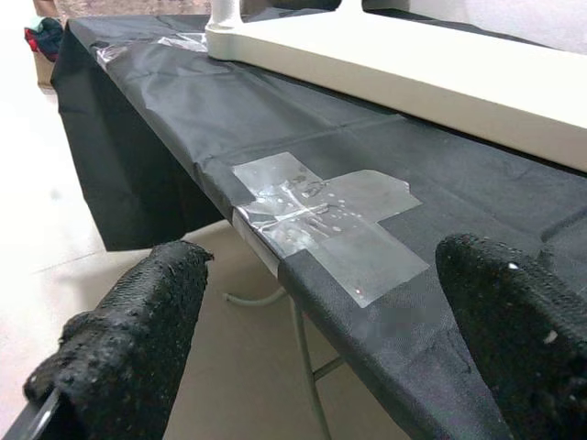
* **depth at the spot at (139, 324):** 2.6 inches
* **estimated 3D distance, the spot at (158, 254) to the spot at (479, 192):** 10.4 inches
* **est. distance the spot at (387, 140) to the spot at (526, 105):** 5.1 inches
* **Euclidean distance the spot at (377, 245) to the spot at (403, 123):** 8.2 inches
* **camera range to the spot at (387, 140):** 13.8 inches
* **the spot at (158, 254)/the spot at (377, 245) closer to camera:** the spot at (158, 254)
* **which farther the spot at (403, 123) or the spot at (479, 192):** the spot at (403, 123)
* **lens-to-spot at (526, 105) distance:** 13.5 inches
